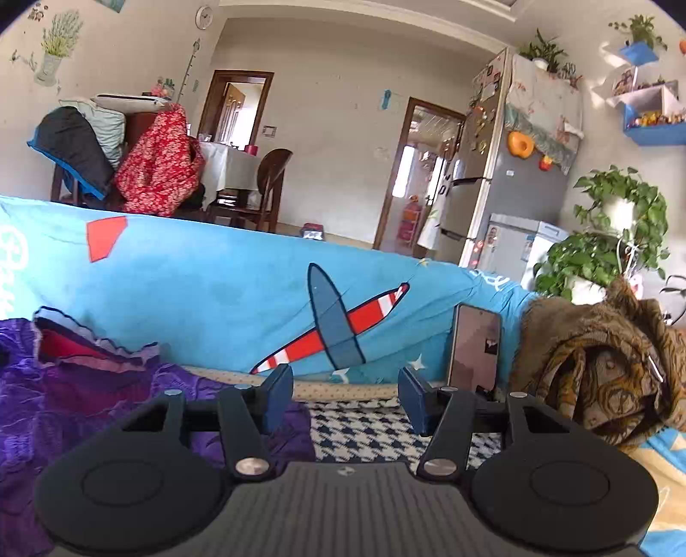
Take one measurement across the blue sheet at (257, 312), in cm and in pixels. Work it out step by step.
Real size ~ 16.2 cm
Edges: (249, 371), (268, 234)
Size in the image = sqrt((268 - 249)**2 + (371 - 234)**2) = 138 px
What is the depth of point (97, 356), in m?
0.26
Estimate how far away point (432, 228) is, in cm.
233.9
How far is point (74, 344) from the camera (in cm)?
25.2
